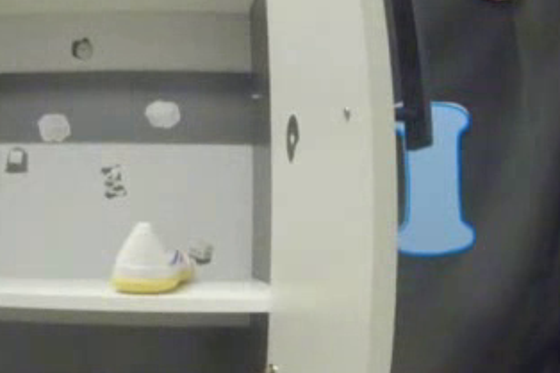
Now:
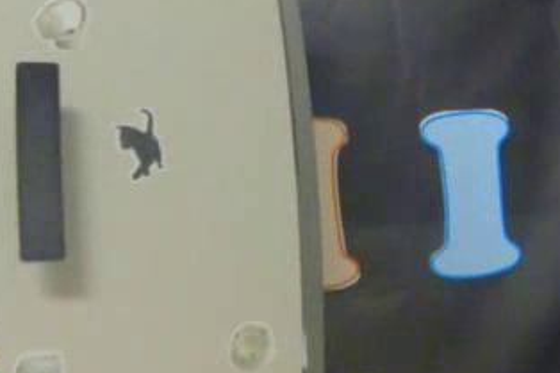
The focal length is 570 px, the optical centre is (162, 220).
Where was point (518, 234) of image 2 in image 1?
[472, 219]
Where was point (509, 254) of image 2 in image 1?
[464, 236]
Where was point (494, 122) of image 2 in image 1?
[456, 115]
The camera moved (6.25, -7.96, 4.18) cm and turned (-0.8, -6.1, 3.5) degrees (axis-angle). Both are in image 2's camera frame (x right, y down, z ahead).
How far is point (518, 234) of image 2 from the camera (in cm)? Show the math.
In image 1: (472, 219)
Lens distortion: too large to triangulate
Depth by eye ~ 82.8 cm
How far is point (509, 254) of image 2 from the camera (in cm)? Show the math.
In image 1: (464, 236)
Lens distortion: too large to triangulate
Depth by eye ~ 83.2 cm
